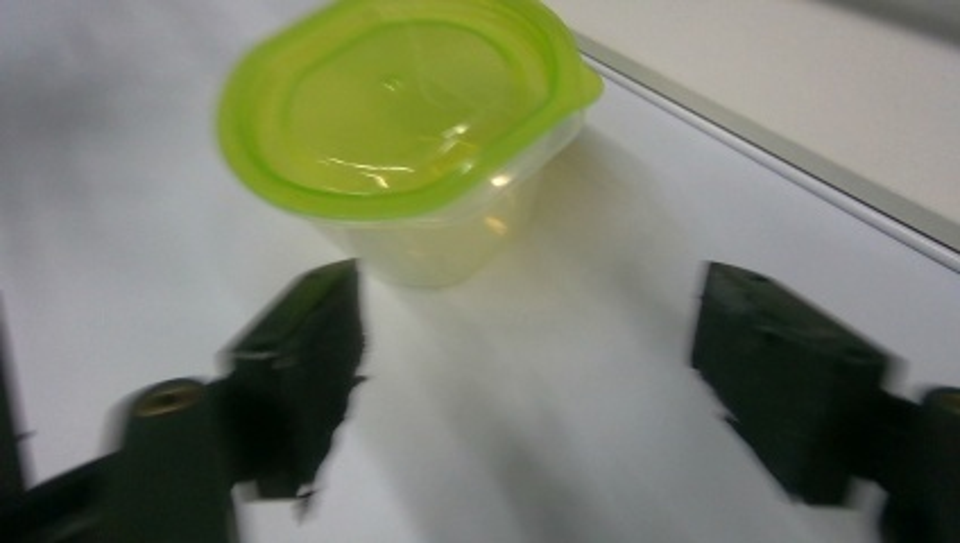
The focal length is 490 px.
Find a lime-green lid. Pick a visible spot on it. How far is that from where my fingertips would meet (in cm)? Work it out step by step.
Where the fingertips would meet: pixel (518, 299), depth ≈ 11.2 cm
Lime-green lid: pixel (395, 96), depth ≈ 14.4 cm
Forward = object depth - fingertip depth = 14.4 - 11.2 = 3.2 cm
Right of the fingertips ≈ -3.3 cm
Down from the fingertips ≈ -5.8 cm
Straight-line distance = √(forward² + right² + down²) = √(3.2² + (-3.3)² + (-5.8)²) = 7.4 cm
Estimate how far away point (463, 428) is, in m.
0.15
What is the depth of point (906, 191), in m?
0.15
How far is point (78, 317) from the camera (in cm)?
18.7
